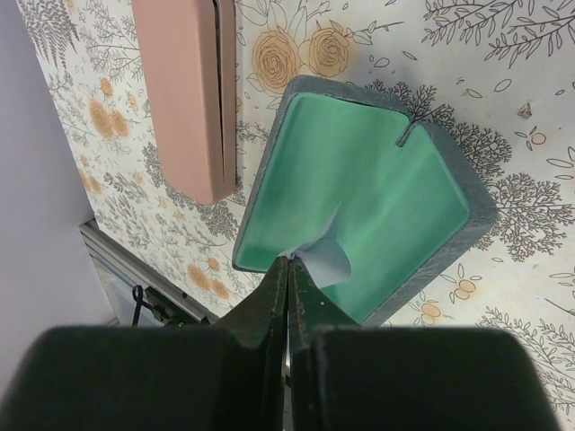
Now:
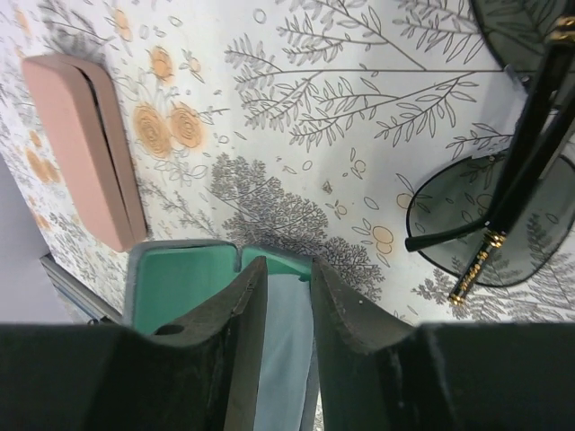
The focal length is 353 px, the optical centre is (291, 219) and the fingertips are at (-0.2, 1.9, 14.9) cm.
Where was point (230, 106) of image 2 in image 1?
[405, 18]
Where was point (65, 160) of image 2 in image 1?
[161, 95]
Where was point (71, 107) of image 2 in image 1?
[193, 26]
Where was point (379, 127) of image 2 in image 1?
out of view
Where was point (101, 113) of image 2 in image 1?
[220, 39]
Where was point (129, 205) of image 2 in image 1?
[226, 149]
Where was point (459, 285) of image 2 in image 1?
out of view
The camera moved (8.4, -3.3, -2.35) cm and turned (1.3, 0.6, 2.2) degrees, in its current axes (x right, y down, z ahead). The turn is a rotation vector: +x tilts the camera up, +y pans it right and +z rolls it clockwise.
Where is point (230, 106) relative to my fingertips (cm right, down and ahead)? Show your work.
Same point in image 1: (405, 18)
Lens distortion: small
With the camera's turn undone = (405, 18) rotated by (-1.3, -0.6, -2.2) degrees = (392, 25)
Shift in x = 392 − 230 = 162 px
Pixels from centre = 392 − 291 = 101 px
Depth = (focal length × move right − pixels from centre × move ahead) / shift = (353 × 8.4 − 101 × (-2.35)) / 162 = (2965.2 − (-237.35)) / 162 = 3202.55 / 162 = 19.8 cm
Right of the camera = (x − centre x) × depth / focal length = (230 − 291) × 19.8 / 353 = -3.4 cm
Down from the camera = (y − centre y) × depth / focal length = (106 − 219) × 19.8 / 353 = -6.3 cm
From the fingertips = (right, down, depth) − fingertips = (-3.4, -6.3, 19.8) − (-0.2, 1.9, 14.9) = (-3.2, -8.2, 4.9) cm
Between the fingers? no
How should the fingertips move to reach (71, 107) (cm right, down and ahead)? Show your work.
Same point in image 1: (193, 26)
Lens distortion: small
With the camera's turn undone = (193, 26) rotated by (-1.3, -0.6, -2.2) degrees = (183, 40)
Shift in x = 183 − 71 = 112 px
Pixels from centre = 183 − 291 = -108 px
Depth = (focal length × move right − pixels from centre × move ahead) / shift = (353 × 8.4 − (-108) × (-2.35)) / 112 = (2965.2 − 253.8) / 112 = 2711.4 / 112 = 24.2 cm
Right of the camera ≈ -15.2 cm
Down from the camera ≈ -7.8 cm
From the fingertips = (right, down, depth) − fingertips = (-15.2, -7.8, 24.2) − (-0.2, 1.9, 14.9) = (-15.0, -9.7, 9.3) cm
Between the fingers? no
